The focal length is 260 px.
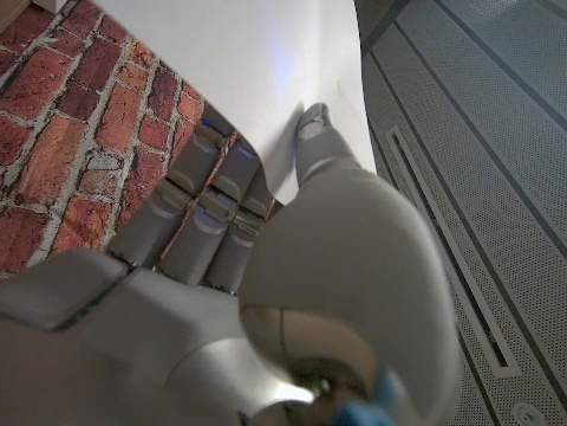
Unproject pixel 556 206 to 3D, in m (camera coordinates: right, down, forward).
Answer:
(0.913, -0.017, 1.018)

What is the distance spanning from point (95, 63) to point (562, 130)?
1.47m

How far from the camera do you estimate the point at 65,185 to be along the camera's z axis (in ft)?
1.22

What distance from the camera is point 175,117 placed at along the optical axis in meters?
0.60

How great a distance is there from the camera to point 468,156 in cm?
128.9

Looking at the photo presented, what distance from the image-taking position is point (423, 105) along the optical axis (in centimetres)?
154.8

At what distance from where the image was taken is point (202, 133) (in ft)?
0.37

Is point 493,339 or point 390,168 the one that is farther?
point 390,168

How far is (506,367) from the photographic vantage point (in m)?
0.99

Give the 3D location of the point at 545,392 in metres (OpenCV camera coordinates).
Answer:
(0.803, 0.517, 0.913)

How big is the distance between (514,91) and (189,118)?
4.353ft

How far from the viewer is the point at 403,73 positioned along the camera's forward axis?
1718 mm

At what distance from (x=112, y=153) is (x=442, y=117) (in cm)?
151.0

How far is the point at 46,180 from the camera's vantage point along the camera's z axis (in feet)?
1.17

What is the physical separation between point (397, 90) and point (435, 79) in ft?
0.74

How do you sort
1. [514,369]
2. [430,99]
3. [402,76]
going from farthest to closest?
[402,76], [430,99], [514,369]

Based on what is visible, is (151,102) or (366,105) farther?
(366,105)

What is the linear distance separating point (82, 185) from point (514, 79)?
1.59 m

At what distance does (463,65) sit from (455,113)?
23.0cm

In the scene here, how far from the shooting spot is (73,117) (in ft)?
1.42

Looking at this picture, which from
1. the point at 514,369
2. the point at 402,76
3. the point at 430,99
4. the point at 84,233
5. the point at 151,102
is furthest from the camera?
the point at 402,76

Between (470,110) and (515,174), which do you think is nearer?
(515,174)

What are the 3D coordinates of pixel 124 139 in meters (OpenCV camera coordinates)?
(-0.307, -0.131, 0.479)
